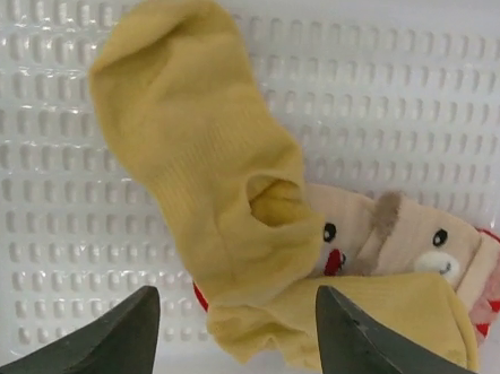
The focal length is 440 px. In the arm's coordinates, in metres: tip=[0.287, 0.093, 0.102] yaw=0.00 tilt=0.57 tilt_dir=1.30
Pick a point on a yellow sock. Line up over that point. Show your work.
Yellow sock: pixel (203, 156)
Where the gripper would land: (217, 246)
Gap right in the image ~ -0.005 m
Gap up in the image ~ 0.040 m
Image right, in the arm's axes = (cos(yaw), sin(yaw)) = (cos(0.00), sin(0.00)) = (1.000, 0.000)
Image up, in the arm's axes = (-sin(yaw), cos(yaw)) = (0.000, 1.000)
Move = gap right * image right + gap up * image up = -0.005 * (1.000, 0.000) + 0.040 * (0.000, 1.000) = (-0.005, 0.040) m
Target = tip + move = (0.287, 0.093) + (-0.005, 0.040) = (0.282, 0.133) m
Distance to move = sqrt((-0.005)**2 + 0.040**2) = 0.040 m
Lined up before moving (within 0.02 m)? 0.040 >= 0.02, so no
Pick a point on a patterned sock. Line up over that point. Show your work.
Patterned sock: pixel (417, 252)
Where the gripper would land: (217, 246)
Gap right in the image ~ 0.102 m
Gap up in the image ~ -0.009 m
Image right, in the arm's axes = (cos(yaw), sin(yaw)) = (cos(0.00), sin(0.00)) = (1.000, 0.000)
Image up, in the arm's axes = (-sin(yaw), cos(yaw)) = (0.000, 1.000)
Move = gap right * image right + gap up * image up = 0.102 * (1.000, 0.000) + (-0.009) * (0.000, 1.000) = (0.102, -0.009) m
Target = tip + move = (0.287, 0.093) + (0.102, -0.009) = (0.389, 0.084) m
Distance to move = sqrt(0.102**2 + (-0.009)**2) = 0.102 m
Lined up before moving (within 0.02 m)? 0.102 >= 0.02, so no
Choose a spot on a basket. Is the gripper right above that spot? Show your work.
Basket: pixel (429, 77)
Where the gripper would land: (217, 246)
Gap right in the image ~ 0.111 m
Gap up in the image ~ 0.075 m
Image right, in the arm's axes = (cos(yaw), sin(yaw)) = (cos(0.00), sin(0.00)) = (1.000, 0.000)
Image up, in the arm's axes = (-sin(yaw), cos(yaw)) = (0.000, 1.000)
Move = gap right * image right + gap up * image up = 0.111 * (1.000, 0.000) + 0.075 * (0.000, 1.000) = (0.111, 0.075) m
Target = tip + move = (0.287, 0.093) + (0.111, 0.075) = (0.398, 0.168) m
Distance to move = sqrt(0.111**2 + 0.075**2) = 0.134 m
Lined up (within 0.02 m)? 0.134 >= 0.02, so no
